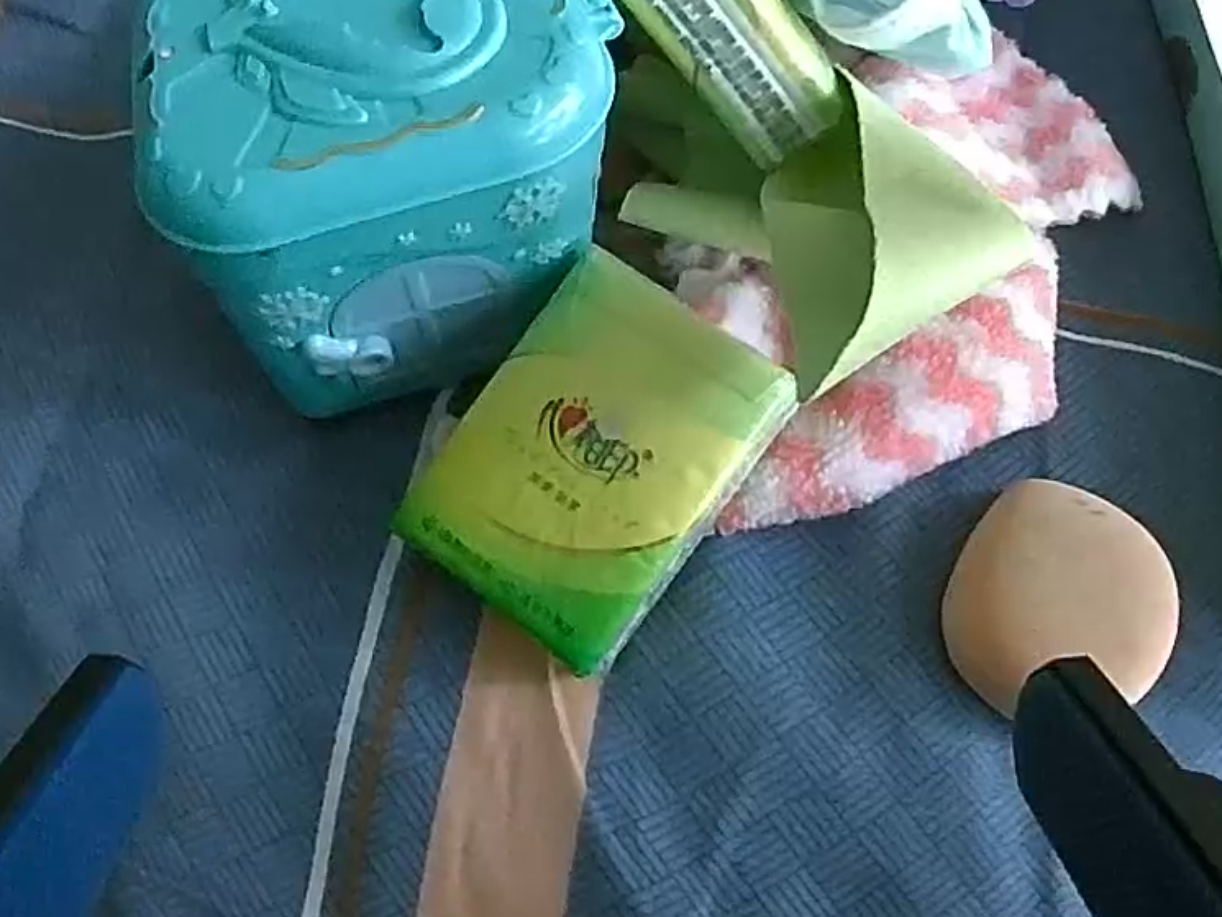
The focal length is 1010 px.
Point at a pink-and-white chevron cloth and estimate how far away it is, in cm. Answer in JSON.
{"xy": [957, 384], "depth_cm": 18.6}
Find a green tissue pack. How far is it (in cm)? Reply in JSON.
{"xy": [601, 451], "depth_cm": 17.1}
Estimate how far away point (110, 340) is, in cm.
21.8
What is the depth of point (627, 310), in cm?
17.9
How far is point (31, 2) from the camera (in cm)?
27.9
